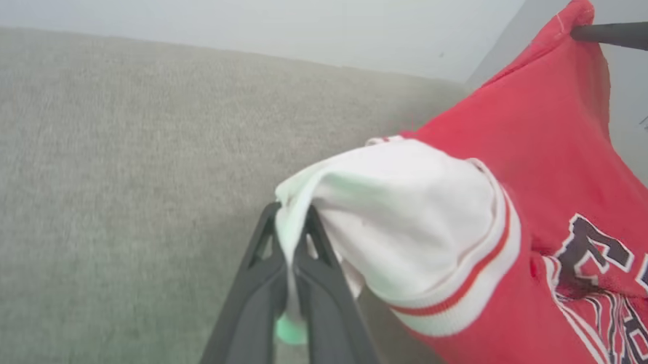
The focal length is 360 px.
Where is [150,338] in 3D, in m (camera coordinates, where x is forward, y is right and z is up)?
(0.147, -0.072, -0.065)

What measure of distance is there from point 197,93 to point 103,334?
0.554 feet

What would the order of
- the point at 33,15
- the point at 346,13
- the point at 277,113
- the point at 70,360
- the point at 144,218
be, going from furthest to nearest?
the point at 346,13
the point at 33,15
the point at 277,113
the point at 144,218
the point at 70,360

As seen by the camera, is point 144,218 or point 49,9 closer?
point 144,218

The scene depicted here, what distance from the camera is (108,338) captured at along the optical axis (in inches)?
5.56

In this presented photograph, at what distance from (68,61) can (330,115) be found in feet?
0.652

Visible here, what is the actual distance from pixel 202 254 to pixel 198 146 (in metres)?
0.074

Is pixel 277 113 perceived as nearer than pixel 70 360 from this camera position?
No

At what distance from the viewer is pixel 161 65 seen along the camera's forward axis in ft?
0.862

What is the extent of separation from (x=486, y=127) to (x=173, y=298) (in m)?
0.213

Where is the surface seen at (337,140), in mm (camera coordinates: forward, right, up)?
(264, 9, 31)

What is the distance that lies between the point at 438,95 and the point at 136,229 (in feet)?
1.023

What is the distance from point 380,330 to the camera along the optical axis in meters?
0.183

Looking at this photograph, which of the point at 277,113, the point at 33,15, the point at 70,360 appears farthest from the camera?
the point at 33,15

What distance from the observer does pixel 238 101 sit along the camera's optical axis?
0.853 ft

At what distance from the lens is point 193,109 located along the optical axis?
239 mm

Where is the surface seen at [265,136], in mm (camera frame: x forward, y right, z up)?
(243, -41, 31)

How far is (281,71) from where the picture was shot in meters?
0.308

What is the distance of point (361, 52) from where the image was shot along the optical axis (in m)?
0.572

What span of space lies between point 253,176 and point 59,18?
1.206ft

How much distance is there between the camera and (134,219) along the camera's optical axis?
17.4 centimetres

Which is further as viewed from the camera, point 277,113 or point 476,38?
point 476,38

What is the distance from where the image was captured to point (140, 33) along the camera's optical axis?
421mm
